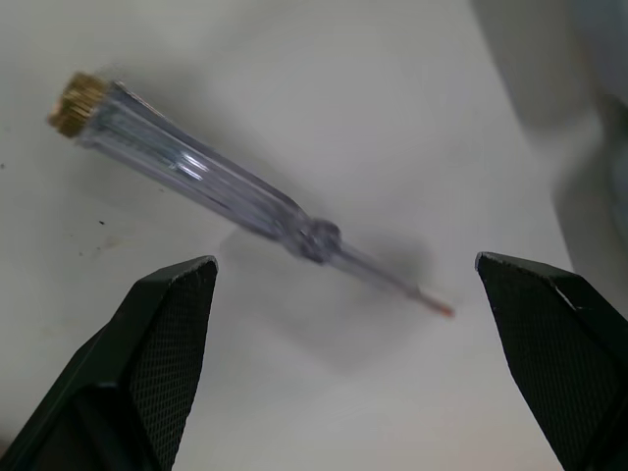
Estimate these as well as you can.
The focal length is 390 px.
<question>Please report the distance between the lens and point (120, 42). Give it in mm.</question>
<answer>Relative to the camera, point (120, 42) sits at a depth of 76 mm.</answer>
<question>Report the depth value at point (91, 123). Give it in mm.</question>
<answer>From the viewpoint of this photo, point (91, 123) is 81 mm away.</answer>
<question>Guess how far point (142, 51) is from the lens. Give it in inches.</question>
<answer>The camera sees point (142, 51) at a depth of 3.0 in.</answer>
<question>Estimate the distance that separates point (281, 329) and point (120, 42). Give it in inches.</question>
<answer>The vector from point (281, 329) to point (120, 42) has a length of 3.4 in.</answer>
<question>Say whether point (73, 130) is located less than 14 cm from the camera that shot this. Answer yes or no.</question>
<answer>yes</answer>
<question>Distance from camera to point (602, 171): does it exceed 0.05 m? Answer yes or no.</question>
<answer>yes</answer>
